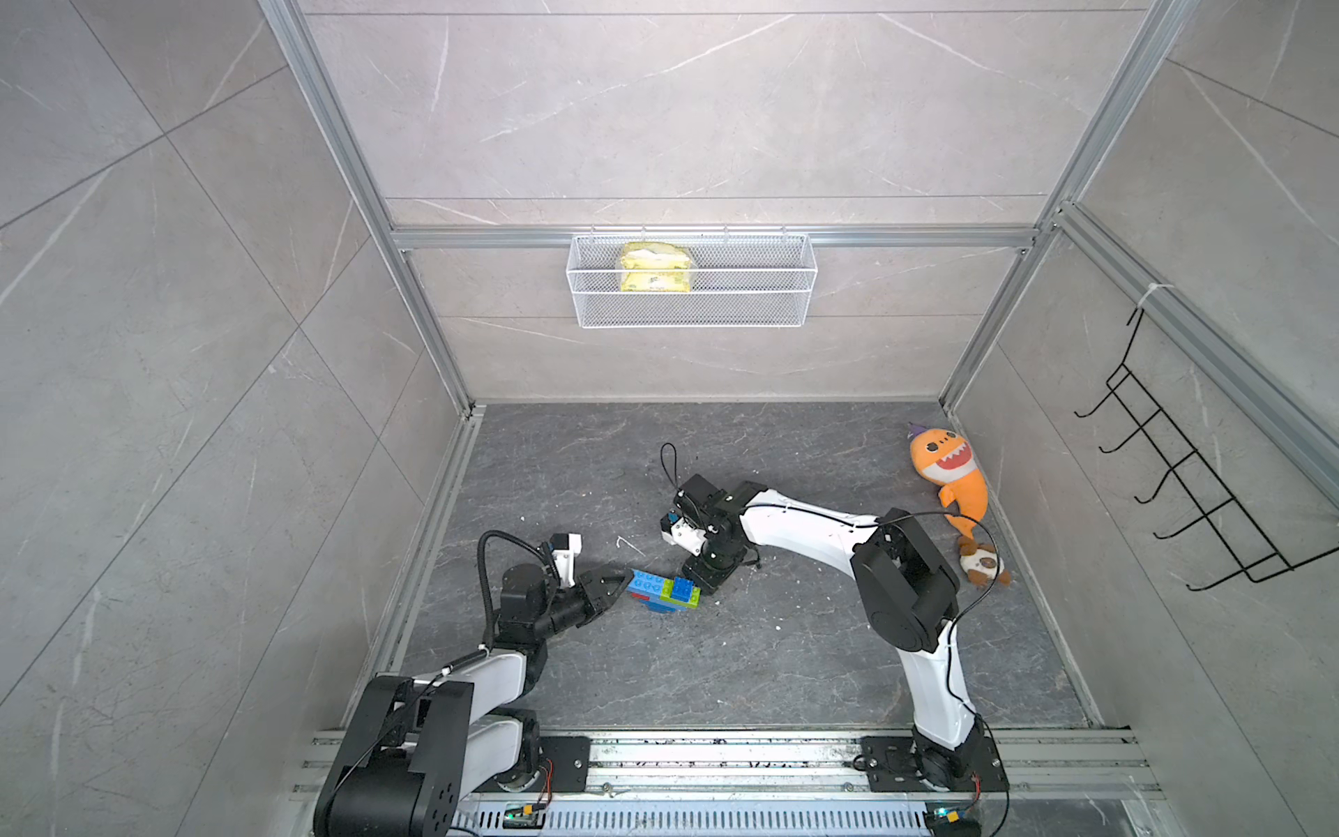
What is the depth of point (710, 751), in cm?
77.1
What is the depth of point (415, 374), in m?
1.057
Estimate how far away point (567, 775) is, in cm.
74.1
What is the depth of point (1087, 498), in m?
0.873
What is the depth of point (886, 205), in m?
0.907
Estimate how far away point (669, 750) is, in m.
0.769
